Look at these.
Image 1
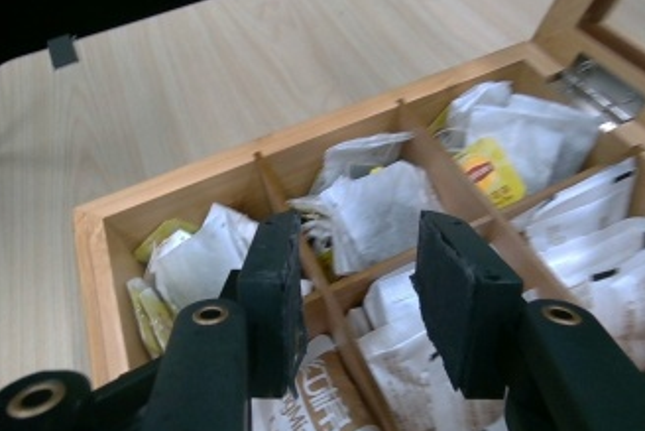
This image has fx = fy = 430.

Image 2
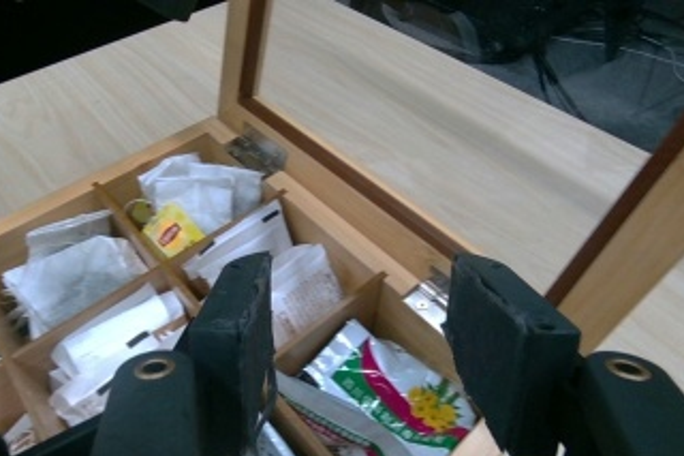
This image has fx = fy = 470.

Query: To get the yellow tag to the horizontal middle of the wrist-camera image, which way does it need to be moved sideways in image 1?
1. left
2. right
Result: 1. left
